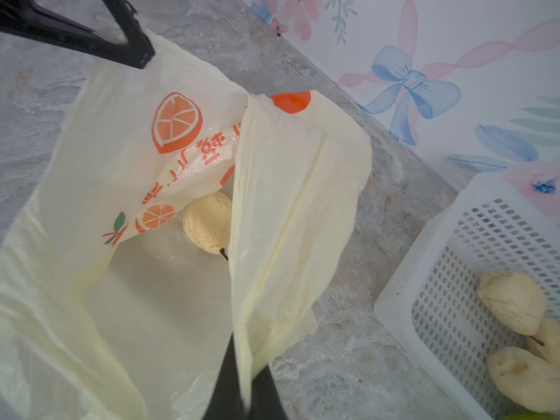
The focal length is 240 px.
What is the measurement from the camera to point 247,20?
46.4cm

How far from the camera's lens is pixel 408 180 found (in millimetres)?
477

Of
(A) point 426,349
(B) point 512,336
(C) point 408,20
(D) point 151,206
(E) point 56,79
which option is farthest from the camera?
(B) point 512,336

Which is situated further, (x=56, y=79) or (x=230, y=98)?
(x=56, y=79)

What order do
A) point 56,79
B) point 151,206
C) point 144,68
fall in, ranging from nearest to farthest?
point 144,68
point 151,206
point 56,79

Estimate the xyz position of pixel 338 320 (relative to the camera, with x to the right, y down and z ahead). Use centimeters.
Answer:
(8.4, 15.2, 35.9)

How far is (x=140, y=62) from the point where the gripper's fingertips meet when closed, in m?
0.176

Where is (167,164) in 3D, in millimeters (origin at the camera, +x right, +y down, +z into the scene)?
(-104, -39, 204)

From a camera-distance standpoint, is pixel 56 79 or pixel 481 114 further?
pixel 481 114

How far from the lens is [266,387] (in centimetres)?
6.5

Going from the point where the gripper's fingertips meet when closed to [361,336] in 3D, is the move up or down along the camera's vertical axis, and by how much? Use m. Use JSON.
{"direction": "down", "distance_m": 0.122}

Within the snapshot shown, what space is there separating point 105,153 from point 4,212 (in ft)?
0.761

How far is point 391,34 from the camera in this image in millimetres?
408

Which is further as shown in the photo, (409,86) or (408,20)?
(409,86)

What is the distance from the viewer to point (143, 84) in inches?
6.48

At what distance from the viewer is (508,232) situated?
40.2 centimetres

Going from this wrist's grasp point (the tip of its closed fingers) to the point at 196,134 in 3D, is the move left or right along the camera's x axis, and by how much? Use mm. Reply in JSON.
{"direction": "left", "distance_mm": 61}

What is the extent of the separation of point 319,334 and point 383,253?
16.6 cm

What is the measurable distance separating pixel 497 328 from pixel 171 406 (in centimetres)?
51.4

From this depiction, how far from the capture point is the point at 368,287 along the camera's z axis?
389 mm

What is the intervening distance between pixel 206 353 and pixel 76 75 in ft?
1.416

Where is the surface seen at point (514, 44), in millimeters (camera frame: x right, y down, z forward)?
(300, -199, 349)

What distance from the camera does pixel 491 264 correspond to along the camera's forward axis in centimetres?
43.9

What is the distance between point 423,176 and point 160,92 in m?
0.485

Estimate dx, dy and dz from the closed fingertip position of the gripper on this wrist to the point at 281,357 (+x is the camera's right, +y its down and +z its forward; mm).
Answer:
(13, 136, 227)

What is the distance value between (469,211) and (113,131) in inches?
19.26

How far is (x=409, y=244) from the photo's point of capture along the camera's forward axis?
0.436 metres
